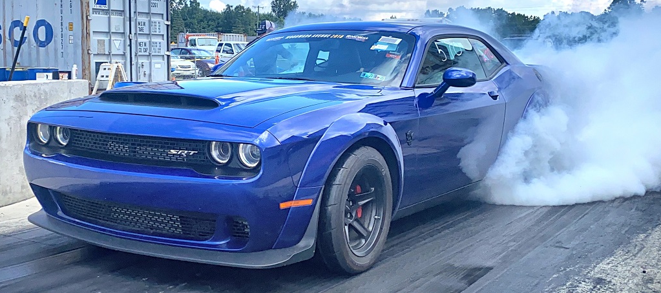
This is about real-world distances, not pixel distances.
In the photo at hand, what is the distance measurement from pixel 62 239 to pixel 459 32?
128 inches

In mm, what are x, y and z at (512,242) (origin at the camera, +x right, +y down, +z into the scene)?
(1214, 639, 4664)

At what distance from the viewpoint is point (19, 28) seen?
13.6 m

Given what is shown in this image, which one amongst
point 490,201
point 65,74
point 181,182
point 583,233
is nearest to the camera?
point 181,182

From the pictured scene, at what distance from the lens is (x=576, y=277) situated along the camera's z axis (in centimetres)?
394

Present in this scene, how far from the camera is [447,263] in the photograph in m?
4.15

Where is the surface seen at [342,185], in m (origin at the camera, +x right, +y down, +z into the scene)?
(0.06, 0.20, 3.62)

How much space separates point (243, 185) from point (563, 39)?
7838mm

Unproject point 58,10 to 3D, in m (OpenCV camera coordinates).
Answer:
(-4.99, -2.50, 13.06)

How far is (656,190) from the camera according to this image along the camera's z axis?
6418 mm

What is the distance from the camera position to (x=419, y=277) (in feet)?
12.8

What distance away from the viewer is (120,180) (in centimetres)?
342

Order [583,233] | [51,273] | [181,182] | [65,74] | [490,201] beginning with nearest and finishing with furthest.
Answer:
[181,182]
[51,273]
[583,233]
[490,201]
[65,74]

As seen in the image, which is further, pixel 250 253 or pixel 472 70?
pixel 472 70

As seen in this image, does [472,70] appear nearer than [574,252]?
No

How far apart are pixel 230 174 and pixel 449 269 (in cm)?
147

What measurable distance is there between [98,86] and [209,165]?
10.7 m

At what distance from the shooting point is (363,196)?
3936mm

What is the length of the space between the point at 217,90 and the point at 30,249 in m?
1.63

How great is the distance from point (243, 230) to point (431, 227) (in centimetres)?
200

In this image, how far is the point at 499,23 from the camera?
13.3 m

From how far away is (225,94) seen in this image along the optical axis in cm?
383

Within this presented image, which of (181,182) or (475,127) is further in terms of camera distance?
(475,127)
